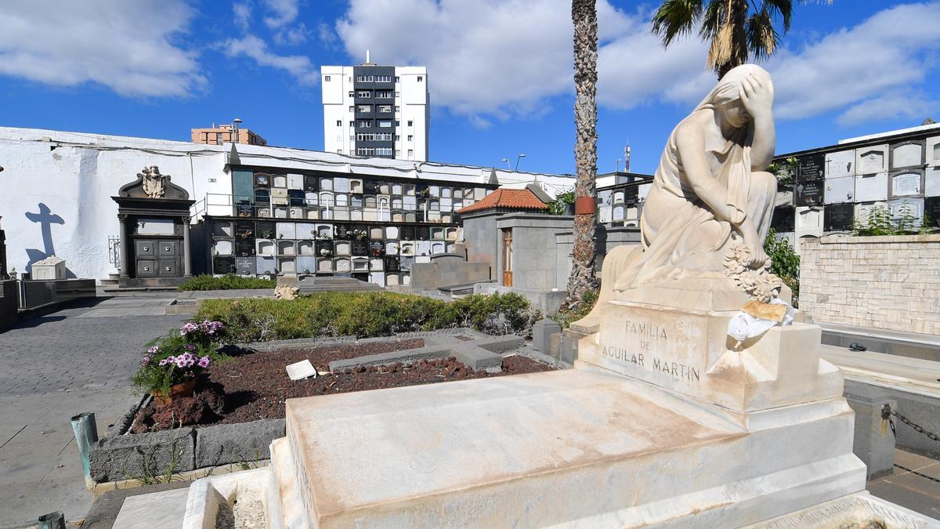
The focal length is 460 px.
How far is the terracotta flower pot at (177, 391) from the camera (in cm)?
428.5
